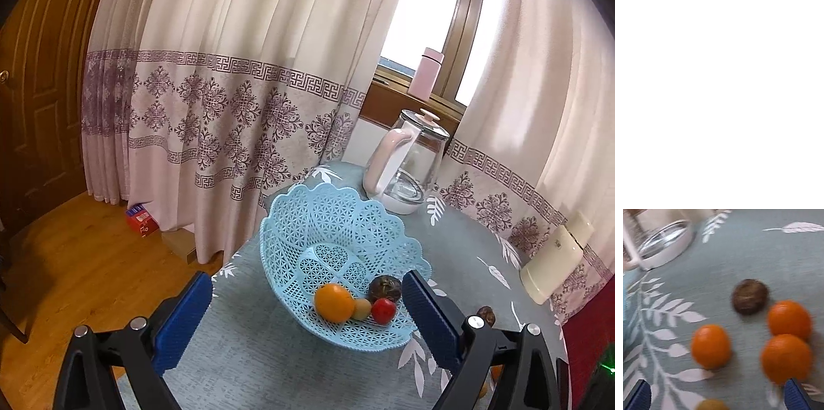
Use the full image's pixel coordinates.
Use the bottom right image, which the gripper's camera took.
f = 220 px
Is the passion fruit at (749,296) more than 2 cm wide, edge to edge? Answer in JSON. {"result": true}
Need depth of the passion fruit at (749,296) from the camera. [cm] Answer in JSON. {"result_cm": 22.1}
